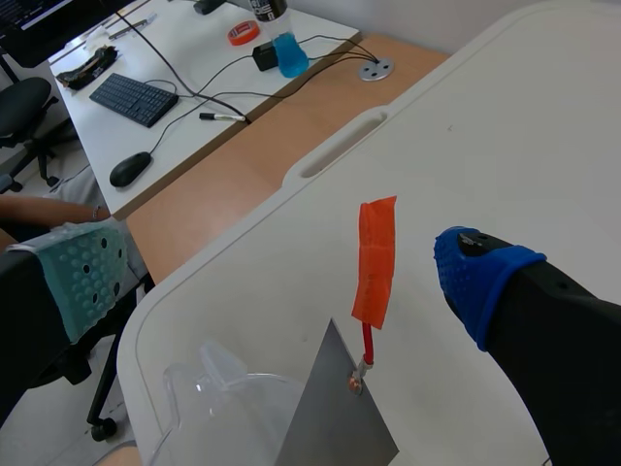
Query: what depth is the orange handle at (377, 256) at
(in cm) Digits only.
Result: 10
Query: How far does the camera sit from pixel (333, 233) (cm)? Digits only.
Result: 31
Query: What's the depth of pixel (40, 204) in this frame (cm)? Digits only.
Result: 101
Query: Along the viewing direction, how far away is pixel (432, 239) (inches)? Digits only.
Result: 11
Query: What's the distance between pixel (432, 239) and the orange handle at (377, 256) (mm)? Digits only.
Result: 184
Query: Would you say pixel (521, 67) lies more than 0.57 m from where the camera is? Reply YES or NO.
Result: NO
